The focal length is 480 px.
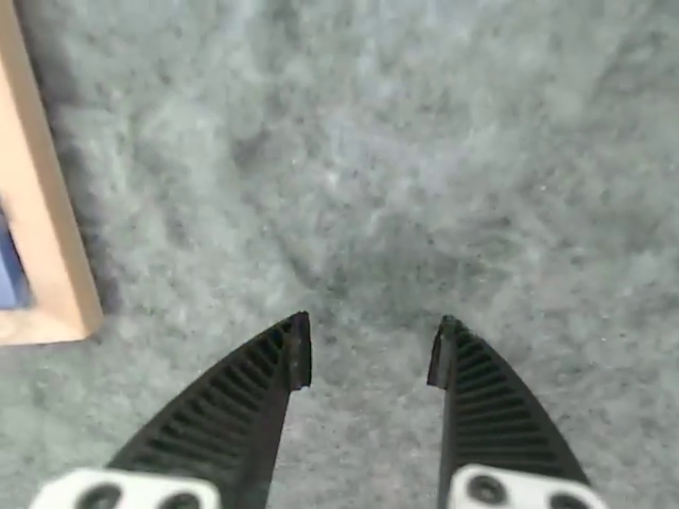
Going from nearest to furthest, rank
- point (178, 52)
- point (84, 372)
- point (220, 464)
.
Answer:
point (220, 464)
point (178, 52)
point (84, 372)

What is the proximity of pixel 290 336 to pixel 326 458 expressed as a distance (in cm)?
5.4

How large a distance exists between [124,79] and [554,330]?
0.12 m

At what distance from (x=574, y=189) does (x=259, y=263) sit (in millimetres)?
80

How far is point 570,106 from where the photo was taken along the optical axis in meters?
0.11

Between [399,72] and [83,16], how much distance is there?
2.67 inches

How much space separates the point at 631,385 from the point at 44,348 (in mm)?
168

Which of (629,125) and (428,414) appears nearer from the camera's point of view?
(629,125)

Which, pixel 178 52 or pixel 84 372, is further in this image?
pixel 84 372

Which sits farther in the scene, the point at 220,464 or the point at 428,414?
the point at 428,414

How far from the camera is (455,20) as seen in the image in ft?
0.34

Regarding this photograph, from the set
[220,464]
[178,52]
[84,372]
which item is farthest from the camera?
[84,372]

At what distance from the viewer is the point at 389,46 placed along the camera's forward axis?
10.5 centimetres

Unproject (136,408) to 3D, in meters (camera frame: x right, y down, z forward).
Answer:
(-0.058, 0.046, 0.140)

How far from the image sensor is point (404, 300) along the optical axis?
0.424ft

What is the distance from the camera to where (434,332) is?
134 mm

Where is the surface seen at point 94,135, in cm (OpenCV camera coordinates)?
(-5.5, -2.6, 11.0)

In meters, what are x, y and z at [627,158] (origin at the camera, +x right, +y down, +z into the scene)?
(0.070, -0.022, 0.116)

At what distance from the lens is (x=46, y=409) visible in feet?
0.46

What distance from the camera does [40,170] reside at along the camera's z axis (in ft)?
0.37

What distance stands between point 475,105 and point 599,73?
2.8 cm

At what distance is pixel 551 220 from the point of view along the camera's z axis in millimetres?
121

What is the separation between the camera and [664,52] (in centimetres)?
10.7
